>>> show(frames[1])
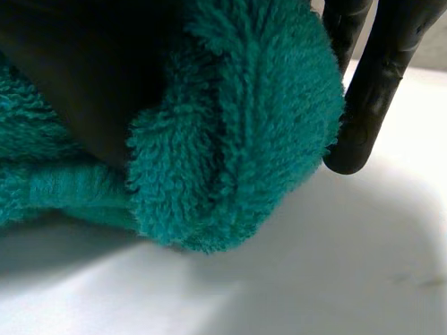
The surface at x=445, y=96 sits 348 millimeters from the camera.
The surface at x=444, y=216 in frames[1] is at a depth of 144 millimeters.
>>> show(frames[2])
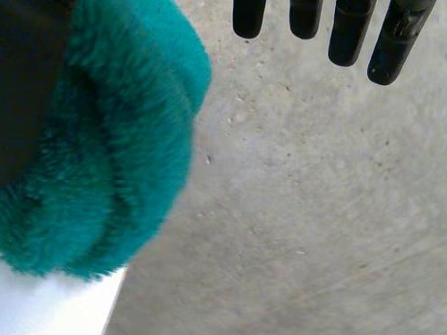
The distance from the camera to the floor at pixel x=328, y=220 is 645 millimeters.
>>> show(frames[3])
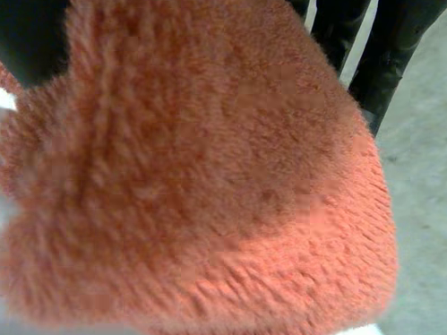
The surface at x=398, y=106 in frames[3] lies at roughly 524 millimeters from the camera.
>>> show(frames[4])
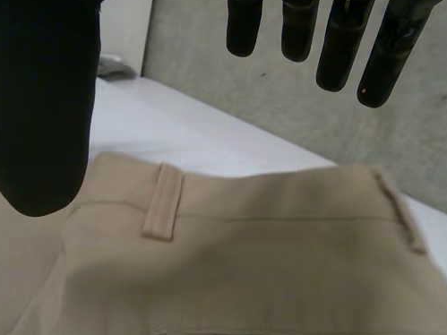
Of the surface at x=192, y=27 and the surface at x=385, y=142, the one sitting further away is the surface at x=192, y=27.
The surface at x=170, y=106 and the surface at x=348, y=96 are 322 millimeters apart.
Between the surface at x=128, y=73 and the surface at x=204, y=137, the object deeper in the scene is the surface at x=128, y=73.
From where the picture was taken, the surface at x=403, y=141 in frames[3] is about 511 millimeters away.
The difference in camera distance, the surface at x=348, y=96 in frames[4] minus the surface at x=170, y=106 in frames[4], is -106 millimeters.
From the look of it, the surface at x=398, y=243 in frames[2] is 666 millimeters from the camera.
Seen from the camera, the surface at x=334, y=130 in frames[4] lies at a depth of 590 millimeters.
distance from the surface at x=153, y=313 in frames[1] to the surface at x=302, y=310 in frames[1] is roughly 43 millimeters
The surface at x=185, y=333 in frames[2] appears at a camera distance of 850 millimeters.
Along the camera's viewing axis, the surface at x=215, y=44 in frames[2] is 493 millimeters out.
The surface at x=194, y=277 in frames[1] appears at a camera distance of 113 millimeters.
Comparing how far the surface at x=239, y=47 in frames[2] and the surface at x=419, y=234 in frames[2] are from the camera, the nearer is the surface at x=239, y=47 in frames[2].
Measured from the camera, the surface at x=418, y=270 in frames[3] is 474 millimeters away.
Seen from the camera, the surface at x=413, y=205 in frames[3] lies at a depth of 490 millimeters.
